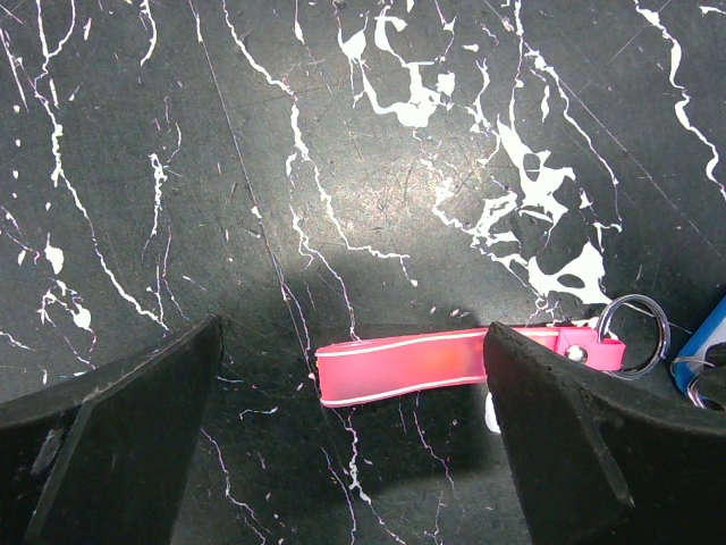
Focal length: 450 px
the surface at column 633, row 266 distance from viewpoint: 16cm
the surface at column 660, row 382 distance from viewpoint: 16cm
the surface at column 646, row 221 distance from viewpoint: 16cm
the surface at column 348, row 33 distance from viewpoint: 15cm
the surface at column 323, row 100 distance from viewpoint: 15cm
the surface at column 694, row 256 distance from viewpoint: 16cm
